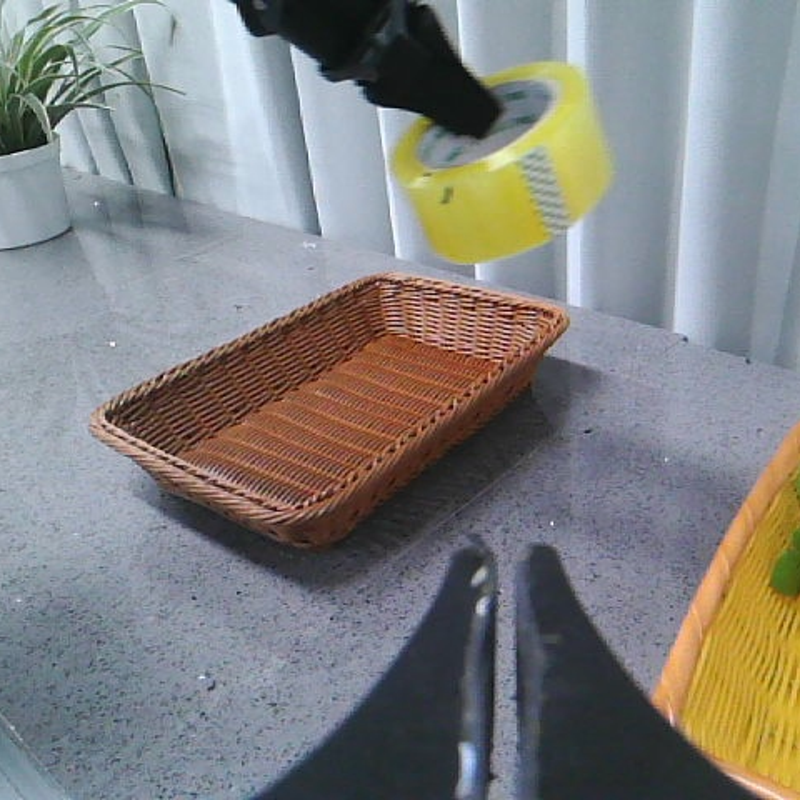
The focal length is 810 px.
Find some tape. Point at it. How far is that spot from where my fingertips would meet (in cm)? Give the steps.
Where the fingertips would meet: pixel (501, 604), depth ≈ 11.7 cm
Tape: pixel (492, 199), depth ≈ 38.8 cm
Ahead = object depth − fingertip depth = 38.8 − 11.7 = 27.1 cm
Right of the fingertips ≈ -0.3 cm
Down from the fingertips ≈ -11.9 cm
Total distance = √(ahead² + right² + down²) = √(27.1² + (-0.3)² + (-11.9)²) = 29.6 cm
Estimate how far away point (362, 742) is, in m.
0.069
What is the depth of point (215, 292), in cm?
98.4
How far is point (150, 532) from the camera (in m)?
0.589
